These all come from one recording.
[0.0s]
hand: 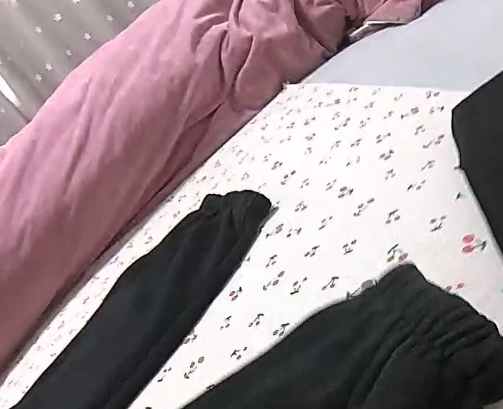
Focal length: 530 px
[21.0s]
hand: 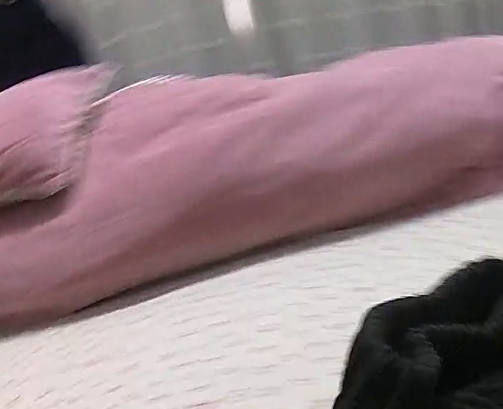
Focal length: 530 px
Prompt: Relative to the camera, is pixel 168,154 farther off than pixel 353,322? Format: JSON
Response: {"result": true}

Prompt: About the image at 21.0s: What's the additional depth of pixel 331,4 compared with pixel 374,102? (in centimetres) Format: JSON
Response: {"result_cm": 157.7}

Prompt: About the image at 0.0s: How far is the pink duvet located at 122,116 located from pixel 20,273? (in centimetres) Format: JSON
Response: {"result_cm": 23.8}

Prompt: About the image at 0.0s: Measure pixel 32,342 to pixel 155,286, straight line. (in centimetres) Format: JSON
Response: {"result_cm": 31.8}

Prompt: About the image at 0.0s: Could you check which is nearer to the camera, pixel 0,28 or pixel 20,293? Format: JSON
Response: {"result": "pixel 20,293"}

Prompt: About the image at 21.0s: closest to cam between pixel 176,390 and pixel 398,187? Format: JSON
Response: {"result": "pixel 176,390"}

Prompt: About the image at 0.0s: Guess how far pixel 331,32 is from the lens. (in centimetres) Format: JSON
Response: {"result_cm": 76.1}

